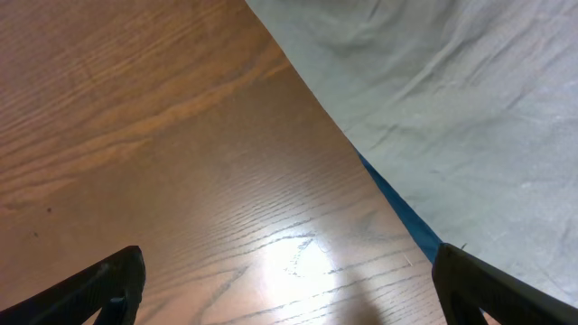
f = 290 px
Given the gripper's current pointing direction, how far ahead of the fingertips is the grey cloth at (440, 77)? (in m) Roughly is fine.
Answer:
0.23
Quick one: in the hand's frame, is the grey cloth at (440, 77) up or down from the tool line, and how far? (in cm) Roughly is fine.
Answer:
up: 3
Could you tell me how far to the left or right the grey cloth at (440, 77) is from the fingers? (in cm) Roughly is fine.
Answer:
right: 15
